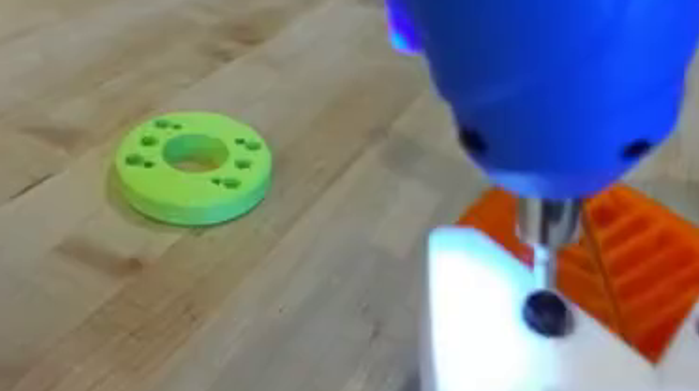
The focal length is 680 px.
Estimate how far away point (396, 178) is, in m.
0.46
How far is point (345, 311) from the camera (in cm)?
36.3
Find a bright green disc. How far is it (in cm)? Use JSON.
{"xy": [193, 156], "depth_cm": 43.1}
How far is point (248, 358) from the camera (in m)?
0.33
